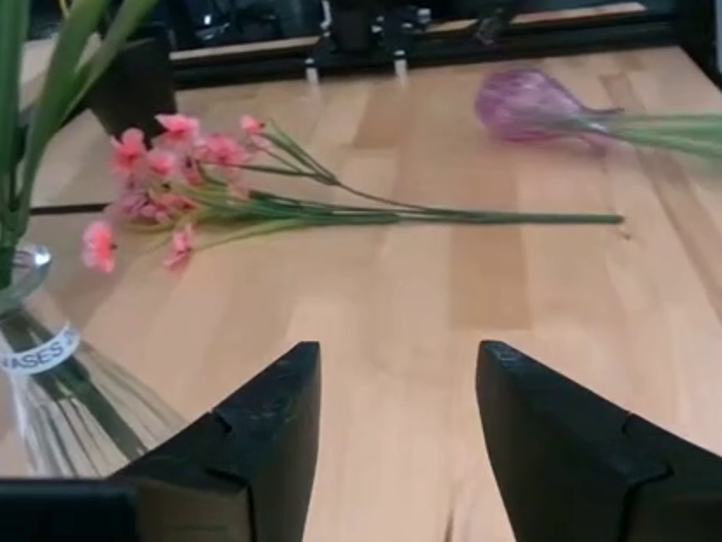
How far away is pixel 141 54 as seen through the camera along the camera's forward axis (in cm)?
55.1

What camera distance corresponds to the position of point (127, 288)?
1.271ft

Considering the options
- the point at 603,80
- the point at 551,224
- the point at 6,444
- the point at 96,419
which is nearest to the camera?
the point at 96,419

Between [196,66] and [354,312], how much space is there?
0.534 m

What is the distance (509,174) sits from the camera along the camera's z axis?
447 millimetres

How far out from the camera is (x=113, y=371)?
0.193m

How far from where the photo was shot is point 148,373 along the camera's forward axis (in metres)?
0.319

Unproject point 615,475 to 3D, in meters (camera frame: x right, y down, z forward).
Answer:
(0.027, 0.022, 0.061)

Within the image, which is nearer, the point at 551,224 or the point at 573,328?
the point at 573,328

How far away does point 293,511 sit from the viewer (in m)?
0.079

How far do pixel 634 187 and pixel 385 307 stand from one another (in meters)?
0.211

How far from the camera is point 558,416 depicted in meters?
0.075

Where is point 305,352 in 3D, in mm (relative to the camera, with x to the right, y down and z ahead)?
(-10, 14, 99)

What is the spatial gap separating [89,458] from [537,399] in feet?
0.520

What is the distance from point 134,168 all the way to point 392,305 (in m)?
0.234

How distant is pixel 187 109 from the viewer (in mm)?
660

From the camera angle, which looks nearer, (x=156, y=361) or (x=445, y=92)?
(x=156, y=361)

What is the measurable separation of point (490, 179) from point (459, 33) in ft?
1.013

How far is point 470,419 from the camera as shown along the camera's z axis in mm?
270

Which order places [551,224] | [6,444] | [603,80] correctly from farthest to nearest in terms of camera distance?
[603,80]
[551,224]
[6,444]

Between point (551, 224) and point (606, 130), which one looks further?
point (606, 130)

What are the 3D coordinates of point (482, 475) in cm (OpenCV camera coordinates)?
(5.2, 8.9, 24.6)

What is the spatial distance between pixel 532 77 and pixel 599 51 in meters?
0.216
